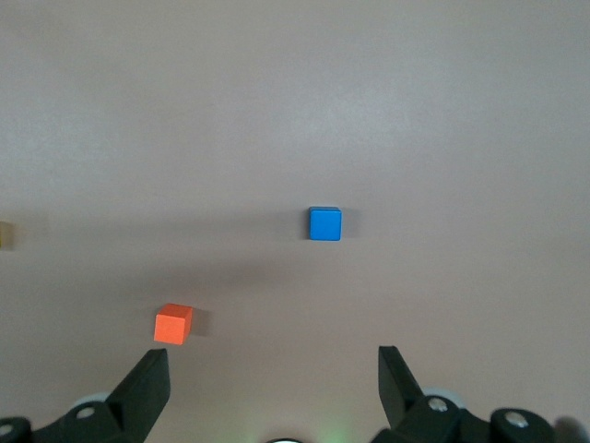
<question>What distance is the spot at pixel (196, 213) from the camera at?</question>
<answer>~0.621 metres</answer>
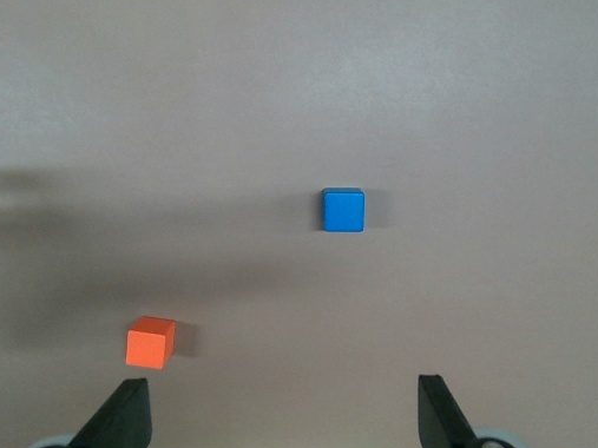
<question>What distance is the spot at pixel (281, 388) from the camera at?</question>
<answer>~0.669 metres</answer>
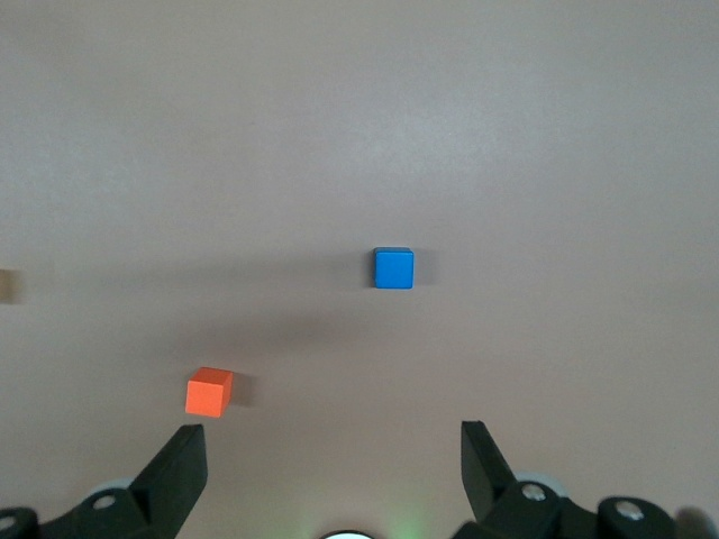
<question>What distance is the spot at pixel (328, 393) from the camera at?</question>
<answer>~0.653 metres</answer>
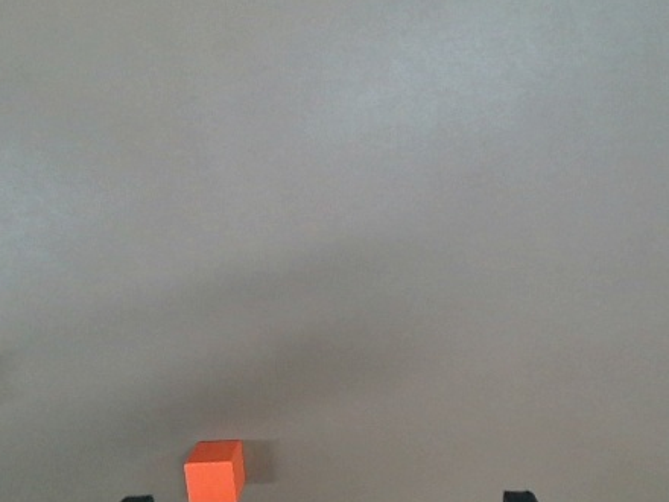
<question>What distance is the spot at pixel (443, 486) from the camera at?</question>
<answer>~0.632 metres</answer>
